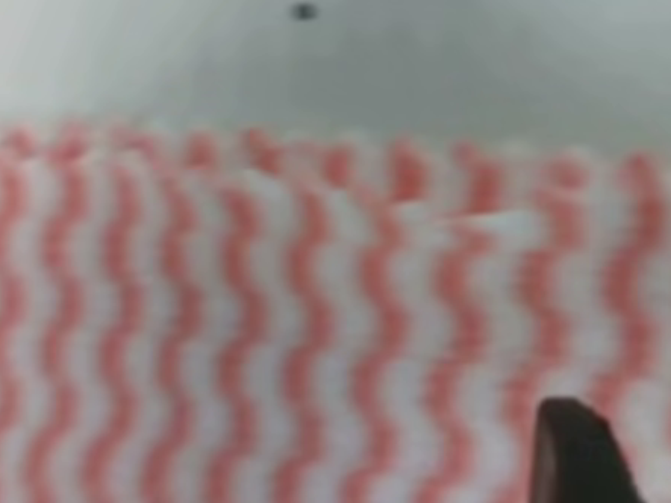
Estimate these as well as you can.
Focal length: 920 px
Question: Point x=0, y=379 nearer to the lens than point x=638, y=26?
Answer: No.

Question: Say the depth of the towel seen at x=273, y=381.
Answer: 182 millimeters.

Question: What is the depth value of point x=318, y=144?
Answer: 181 millimeters.

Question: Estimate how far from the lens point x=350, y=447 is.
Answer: 178 millimeters.

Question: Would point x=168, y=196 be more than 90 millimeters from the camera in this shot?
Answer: Yes.

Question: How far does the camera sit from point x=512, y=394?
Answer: 169 millimeters.

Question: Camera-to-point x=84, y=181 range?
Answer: 190 millimeters.

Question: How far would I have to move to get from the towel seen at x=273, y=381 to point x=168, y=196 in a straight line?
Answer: 43 millimeters.

